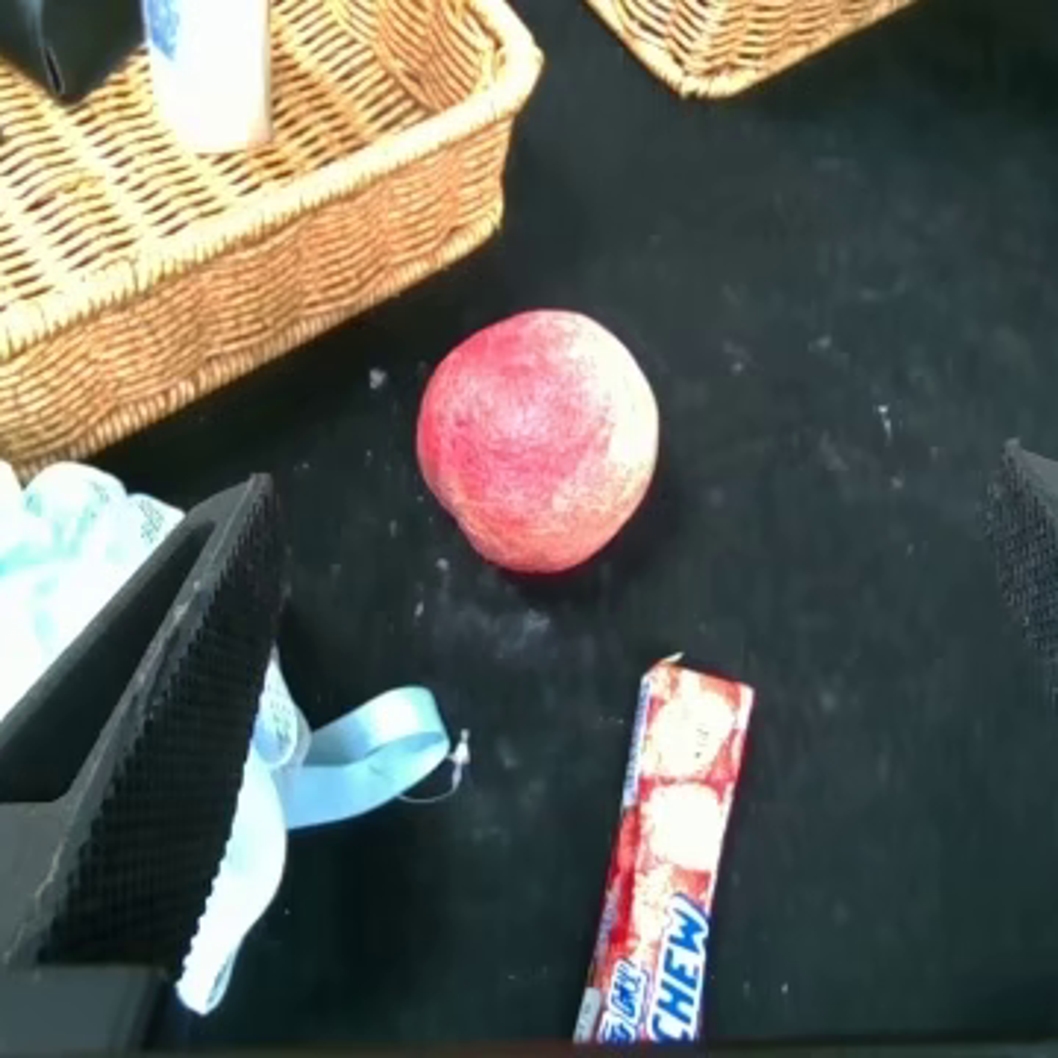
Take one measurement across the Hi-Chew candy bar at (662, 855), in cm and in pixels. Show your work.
True size: about 2.8 cm
Endpoints: (615, 847), (719, 866)
Size in the image = sqrt((719 - 615)^2 + (866 - 847)^2) = 106 px
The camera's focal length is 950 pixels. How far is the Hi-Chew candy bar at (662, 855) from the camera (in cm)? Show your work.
Depth = focal length * true size / size in the image = 950 * 2.8 / 106 = 25.1 cm
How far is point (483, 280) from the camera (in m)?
0.33
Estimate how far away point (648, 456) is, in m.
0.26
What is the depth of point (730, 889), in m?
0.27
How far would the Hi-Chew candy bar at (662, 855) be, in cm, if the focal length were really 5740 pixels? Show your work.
Depth = focal length * true size / size in the image = 5740 * 2.8 / 106 = 151.6 cm
